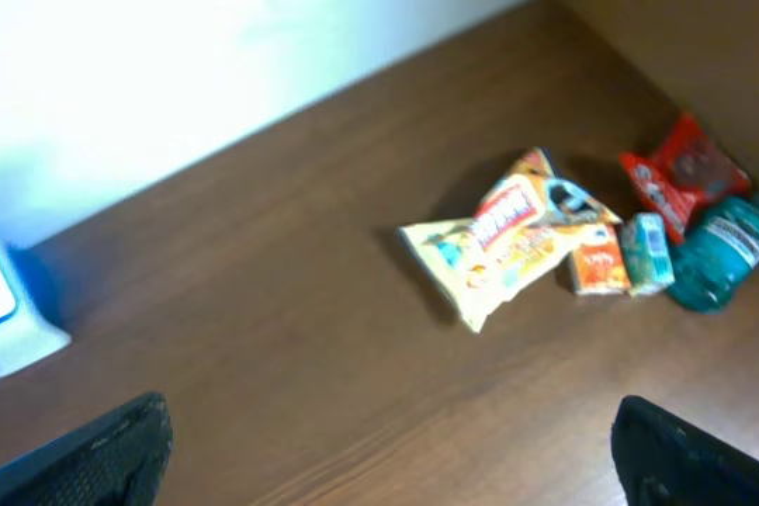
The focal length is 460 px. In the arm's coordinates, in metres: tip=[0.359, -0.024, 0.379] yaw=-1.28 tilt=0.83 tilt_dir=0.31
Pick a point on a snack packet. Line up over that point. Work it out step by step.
Snack packet: at (485, 253)
Going straight down, the gripper lands at: (399, 441)
Offset right in the picture: about 0.090 m
Offset up in the picture: about 0.183 m
Picture right, in the arm's axes = (cos(yaw), sin(yaw)) = (cos(-1.28), sin(-1.28)) = (0.287, -0.958)
Picture up, in the arm's axes = (-sin(yaw), cos(yaw)) = (0.958, 0.287)
Move = offset right * picture right + offset up * picture up = 0.090 * (0.287, -0.958) + 0.183 * (0.958, 0.287) = (0.201, -0.034) m
Goal = tip + move = (0.359, -0.024) + (0.201, -0.034) = (0.560, -0.058) m
Length of the move = sqrt(0.201^2 + (-0.034)^2) = 0.204 m
Already lined up (within 0.02 m)? 0.204 >= 0.02, so no
